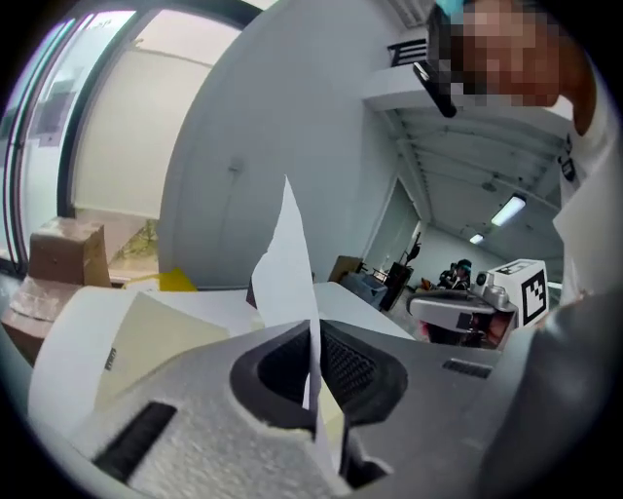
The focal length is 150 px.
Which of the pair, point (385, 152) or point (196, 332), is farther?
point (385, 152)

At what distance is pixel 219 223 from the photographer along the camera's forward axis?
833 mm

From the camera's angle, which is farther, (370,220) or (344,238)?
(370,220)

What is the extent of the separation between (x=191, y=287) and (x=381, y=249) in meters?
3.270

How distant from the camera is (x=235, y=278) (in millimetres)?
1049

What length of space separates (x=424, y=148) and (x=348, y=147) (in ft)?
5.032

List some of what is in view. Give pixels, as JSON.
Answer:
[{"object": "sheet", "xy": [290, 258]}]

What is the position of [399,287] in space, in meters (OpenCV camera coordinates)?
(1.800, 0.794, 2.735)

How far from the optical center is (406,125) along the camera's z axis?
1.398 metres

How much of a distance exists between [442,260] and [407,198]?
2888 millimetres

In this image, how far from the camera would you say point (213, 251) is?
87.2 cm

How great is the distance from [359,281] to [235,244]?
5.096ft

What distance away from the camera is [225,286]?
101.6cm

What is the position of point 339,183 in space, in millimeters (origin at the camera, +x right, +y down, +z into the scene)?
(258, -639, 1341)

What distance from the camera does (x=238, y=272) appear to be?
3.438ft

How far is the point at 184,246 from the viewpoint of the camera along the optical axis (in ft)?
2.420

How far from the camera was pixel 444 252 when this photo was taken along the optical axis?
4060 millimetres

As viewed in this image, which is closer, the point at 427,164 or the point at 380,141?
the point at 380,141
